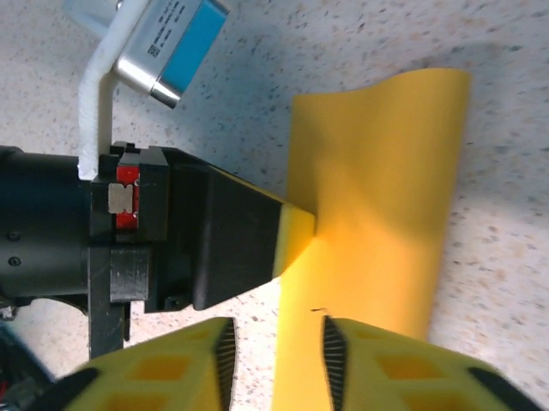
ok so the point at [177, 193] and the point at [137, 219], which one is further away from the camera in this shot
(1) the point at [137, 219] (2) the point at [177, 193]
-> 2
From the camera's point of view, which is nearer: the sheet @ [377, 188] or the point at [27, 221]?
(1) the sheet @ [377, 188] (2) the point at [27, 221]
-> 2
What's the camera's distance to the point at [178, 136]?
(1) 29.6 inches (2) 19.8 inches (3) 8.9 inches (4) 13.3 inches
-> 3
Compare the point at [152, 119] with the point at [515, 193]: which one is closer to the camera?
(1) the point at [152, 119] (2) the point at [515, 193]
-> 2
